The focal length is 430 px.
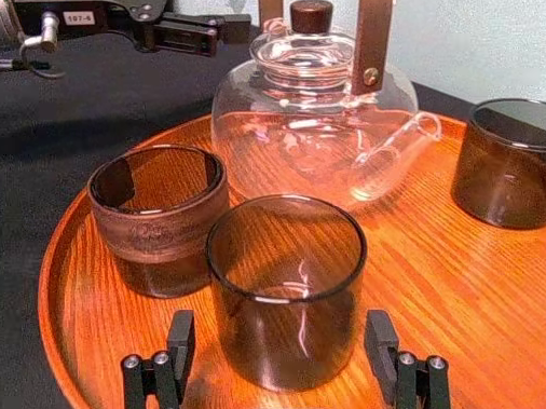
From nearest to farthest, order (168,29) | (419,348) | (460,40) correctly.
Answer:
(419,348) → (168,29) → (460,40)

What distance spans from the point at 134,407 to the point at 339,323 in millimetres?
82

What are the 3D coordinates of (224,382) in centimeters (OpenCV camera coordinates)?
(-2.2, 8.0, 19.1)

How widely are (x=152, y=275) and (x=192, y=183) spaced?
0.065 m

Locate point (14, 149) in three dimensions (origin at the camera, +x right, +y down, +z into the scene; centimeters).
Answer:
(-24.1, -5.1, 38.7)

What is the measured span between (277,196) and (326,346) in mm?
72

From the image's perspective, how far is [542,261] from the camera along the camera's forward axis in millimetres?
244

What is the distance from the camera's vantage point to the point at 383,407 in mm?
180

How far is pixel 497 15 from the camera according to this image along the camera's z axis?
1.294 feet

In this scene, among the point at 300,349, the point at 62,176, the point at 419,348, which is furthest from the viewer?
the point at 62,176

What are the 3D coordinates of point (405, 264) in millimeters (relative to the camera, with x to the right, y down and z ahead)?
(76, 35, 247)

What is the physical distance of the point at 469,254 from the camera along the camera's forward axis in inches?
9.95

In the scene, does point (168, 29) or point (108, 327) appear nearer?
point (108, 327)

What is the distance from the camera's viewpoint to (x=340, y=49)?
0.254 meters

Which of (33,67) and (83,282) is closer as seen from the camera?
(83,282)

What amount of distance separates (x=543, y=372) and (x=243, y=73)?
0.761 feet

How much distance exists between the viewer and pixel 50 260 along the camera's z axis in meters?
0.237

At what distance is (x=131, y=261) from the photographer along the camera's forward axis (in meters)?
0.210

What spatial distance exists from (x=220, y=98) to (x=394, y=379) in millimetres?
203

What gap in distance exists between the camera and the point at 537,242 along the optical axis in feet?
0.844

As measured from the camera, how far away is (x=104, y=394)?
0.607 feet

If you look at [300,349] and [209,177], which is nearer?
[300,349]

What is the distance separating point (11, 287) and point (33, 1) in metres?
0.180
